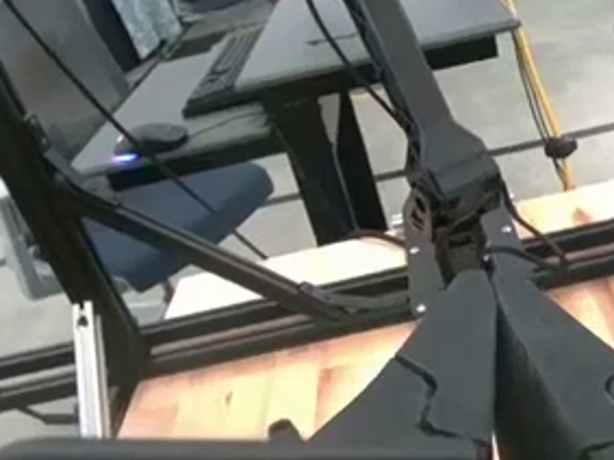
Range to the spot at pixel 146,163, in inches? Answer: The depth is 46.3 in.
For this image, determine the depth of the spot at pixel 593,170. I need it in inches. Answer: It's roughly 99.2 in from the lens.
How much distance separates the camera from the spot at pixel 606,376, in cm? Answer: About 6.8 cm.
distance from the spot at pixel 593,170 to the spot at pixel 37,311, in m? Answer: About 2.111 m, straight-line.
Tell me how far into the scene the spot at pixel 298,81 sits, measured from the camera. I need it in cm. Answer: The depth is 108.7 cm.
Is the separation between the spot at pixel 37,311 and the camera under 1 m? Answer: no
